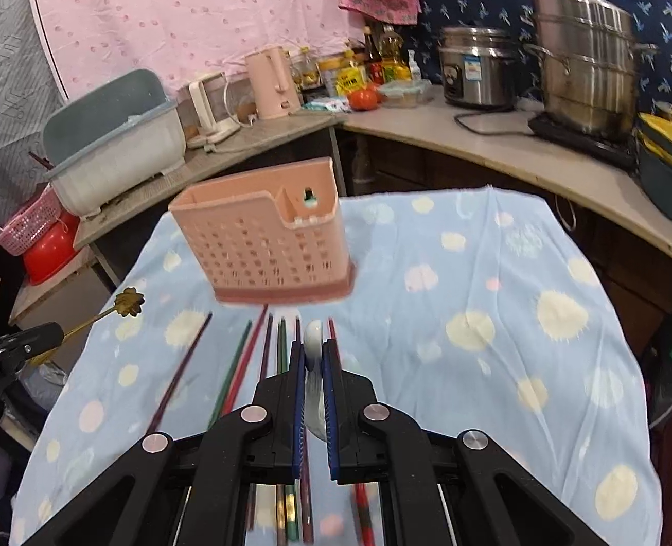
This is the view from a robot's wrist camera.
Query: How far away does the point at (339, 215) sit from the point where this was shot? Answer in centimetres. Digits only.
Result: 33.8
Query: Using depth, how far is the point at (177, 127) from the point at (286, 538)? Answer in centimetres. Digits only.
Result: 87.6
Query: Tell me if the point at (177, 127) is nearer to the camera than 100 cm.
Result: Yes
